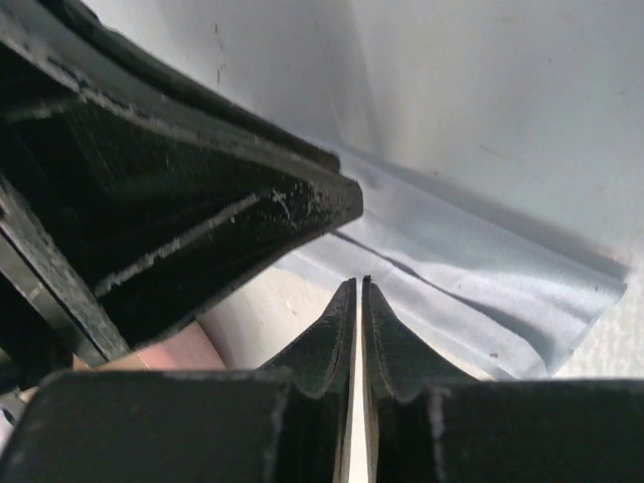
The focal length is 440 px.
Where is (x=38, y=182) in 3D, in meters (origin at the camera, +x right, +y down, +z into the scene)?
(-0.052, -0.011, 0.085)

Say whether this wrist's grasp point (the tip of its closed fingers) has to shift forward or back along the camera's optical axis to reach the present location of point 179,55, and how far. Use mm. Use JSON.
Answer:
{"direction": "forward", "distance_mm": 22}

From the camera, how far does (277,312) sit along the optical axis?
0.714 ft

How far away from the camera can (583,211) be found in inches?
4.65

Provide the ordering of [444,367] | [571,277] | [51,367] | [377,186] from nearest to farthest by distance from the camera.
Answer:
[444,367]
[51,367]
[571,277]
[377,186]

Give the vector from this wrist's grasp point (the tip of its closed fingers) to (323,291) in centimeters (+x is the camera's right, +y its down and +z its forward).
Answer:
(-1.2, 0.5, 4.4)

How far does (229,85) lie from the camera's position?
6.48 inches

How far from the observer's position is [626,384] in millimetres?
31

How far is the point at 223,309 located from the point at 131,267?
142 mm

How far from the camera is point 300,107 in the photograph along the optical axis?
0.501 feet

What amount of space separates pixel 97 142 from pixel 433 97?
88 millimetres

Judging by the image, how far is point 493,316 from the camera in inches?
5.96

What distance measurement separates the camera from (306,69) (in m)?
0.144

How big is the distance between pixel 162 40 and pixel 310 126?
0.070 m

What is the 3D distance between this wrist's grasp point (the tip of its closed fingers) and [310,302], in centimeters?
5.6

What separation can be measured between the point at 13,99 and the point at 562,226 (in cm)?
13.3

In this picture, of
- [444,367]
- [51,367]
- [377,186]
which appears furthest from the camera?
[377,186]

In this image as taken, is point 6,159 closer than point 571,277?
Yes

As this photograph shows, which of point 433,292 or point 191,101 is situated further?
point 433,292

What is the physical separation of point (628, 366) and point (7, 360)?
16.9 centimetres

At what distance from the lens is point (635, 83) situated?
9.8 cm

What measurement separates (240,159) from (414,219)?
0.067 m

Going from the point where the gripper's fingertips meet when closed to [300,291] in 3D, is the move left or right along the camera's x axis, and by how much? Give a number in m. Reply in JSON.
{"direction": "left", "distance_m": 0.022}

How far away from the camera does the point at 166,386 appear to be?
34mm

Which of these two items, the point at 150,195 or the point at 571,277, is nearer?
the point at 150,195

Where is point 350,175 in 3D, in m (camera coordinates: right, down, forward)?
(0.011, -0.024, 0.155)

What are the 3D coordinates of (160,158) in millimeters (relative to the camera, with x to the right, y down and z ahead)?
(-35, -18, 99)
